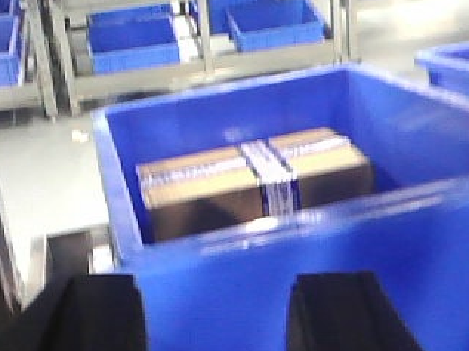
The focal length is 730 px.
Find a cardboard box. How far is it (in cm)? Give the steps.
Pixel: (219, 187)
Opposite edges: (145, 204), (366, 157)
Span in the image = sqrt((366 - 145)^2 + (204 - 157)^2) = 226 px
Physical span: about 24.0 cm
Depth = focal length * physical span / span in the image = 730 * 24.0 / 226 = 77.5 cm
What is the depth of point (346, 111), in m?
0.926
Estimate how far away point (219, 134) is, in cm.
90.5
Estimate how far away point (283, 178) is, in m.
0.763
